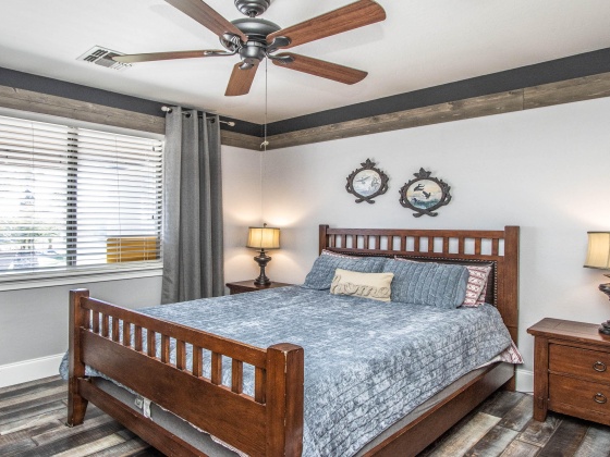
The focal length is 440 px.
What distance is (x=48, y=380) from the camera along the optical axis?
3666mm

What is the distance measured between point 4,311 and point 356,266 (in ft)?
9.10

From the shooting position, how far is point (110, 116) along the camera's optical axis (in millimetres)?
4098

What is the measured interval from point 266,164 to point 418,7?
3166 millimetres

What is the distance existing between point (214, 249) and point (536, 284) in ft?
10.2

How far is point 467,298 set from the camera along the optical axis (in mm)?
3093

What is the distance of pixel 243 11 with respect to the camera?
7.34 ft

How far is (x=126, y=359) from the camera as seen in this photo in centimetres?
228

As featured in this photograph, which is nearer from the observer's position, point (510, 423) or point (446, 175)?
point (510, 423)

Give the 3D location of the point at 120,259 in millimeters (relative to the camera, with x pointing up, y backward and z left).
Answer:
(-290, -4249, 1704)

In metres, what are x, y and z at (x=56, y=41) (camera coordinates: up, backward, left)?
(1.22, -3.00, 1.61)

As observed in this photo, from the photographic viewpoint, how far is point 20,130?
12.1 ft

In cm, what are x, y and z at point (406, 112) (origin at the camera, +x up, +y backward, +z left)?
(105, -389, -93)

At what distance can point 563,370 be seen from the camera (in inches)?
102

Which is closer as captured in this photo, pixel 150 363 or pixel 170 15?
pixel 150 363

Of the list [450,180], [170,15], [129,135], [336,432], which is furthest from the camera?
[129,135]

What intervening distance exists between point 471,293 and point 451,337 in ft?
2.39

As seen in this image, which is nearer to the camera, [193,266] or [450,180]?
[450,180]

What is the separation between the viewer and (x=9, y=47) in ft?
10.3

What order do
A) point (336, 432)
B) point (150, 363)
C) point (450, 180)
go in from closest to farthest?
point (336, 432), point (150, 363), point (450, 180)

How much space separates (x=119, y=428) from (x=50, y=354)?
4.75 feet

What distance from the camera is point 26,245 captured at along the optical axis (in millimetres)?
3707

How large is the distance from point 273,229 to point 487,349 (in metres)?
2.61
